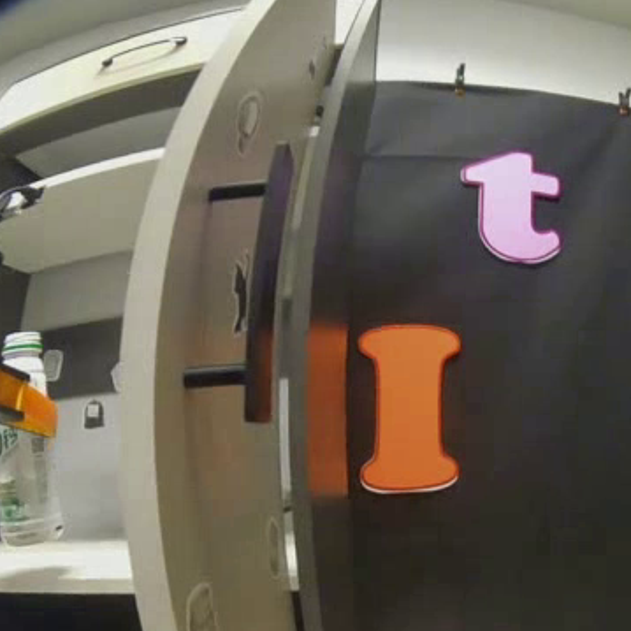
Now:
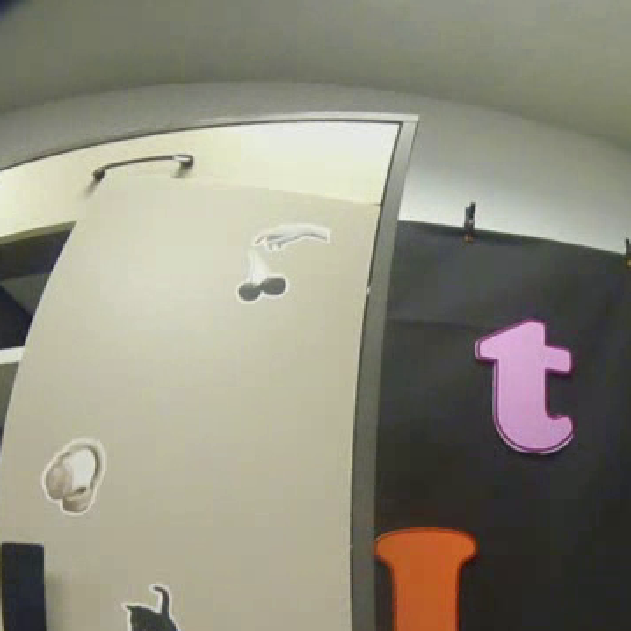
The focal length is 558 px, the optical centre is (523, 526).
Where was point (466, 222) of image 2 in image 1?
[456, 78]
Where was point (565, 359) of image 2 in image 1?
[552, 184]
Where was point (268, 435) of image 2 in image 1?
hidden
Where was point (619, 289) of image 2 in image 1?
[611, 132]
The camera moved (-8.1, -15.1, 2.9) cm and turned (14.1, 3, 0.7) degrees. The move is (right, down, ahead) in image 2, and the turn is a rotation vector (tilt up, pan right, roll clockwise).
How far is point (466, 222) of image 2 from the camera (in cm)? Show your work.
In image 1: (456, 78)
Lens distortion: too large to triangulate
Estimated depth ≈ 102.6 cm
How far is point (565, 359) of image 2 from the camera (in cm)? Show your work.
In image 1: (552, 184)
Lens distortion: too large to triangulate
Estimated depth ≈ 105.4 cm
